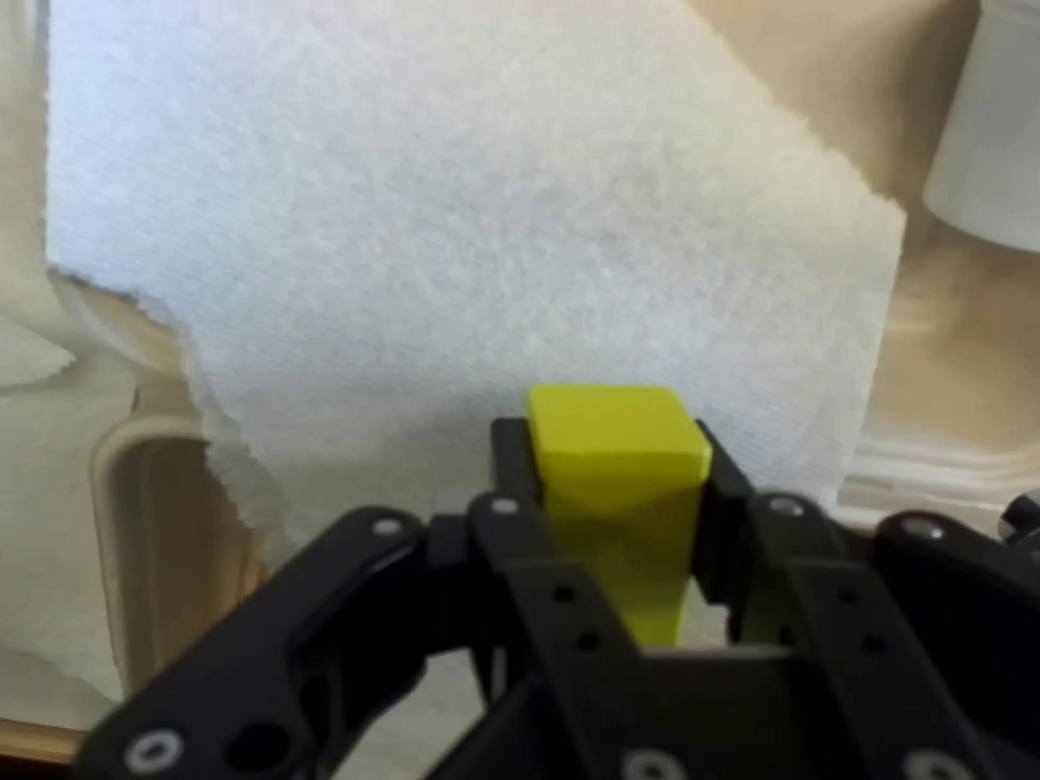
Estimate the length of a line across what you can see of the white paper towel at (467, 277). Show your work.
Actual span ≈ 17.8 cm
Opposite edges: (66, 277), (894, 277)
Span in the image = 894 - 66 = 828 px
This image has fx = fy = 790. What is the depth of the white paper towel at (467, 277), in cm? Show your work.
Distance = focal length * actual span / span in the image = 790 * 17.8 / 828 = 17.0 cm
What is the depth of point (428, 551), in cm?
12.2
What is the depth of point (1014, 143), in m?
0.157
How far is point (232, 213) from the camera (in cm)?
16.6
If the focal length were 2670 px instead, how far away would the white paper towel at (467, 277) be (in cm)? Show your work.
Distance = focal length * actual span / span in the image = 2670 * 17.8 / 828 = 57.4 cm
